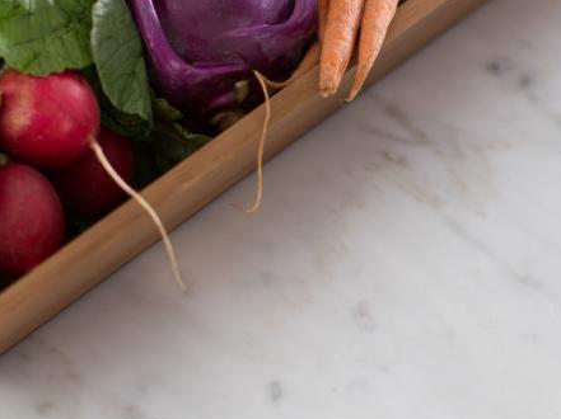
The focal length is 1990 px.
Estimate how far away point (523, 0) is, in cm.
75.6
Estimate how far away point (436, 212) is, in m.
0.674
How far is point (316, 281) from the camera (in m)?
0.651
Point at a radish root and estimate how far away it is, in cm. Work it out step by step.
Pixel: (141, 205)
Opposite edges: (93, 141), (185, 286)
Size in pixels = √((185 − 93)² + (286 − 141)²) = 172 px
Real size ≈ 5.1 cm
Depth = focal length × real size / size in pixels = 1990 × 5.1 / 172 = 59.0 cm
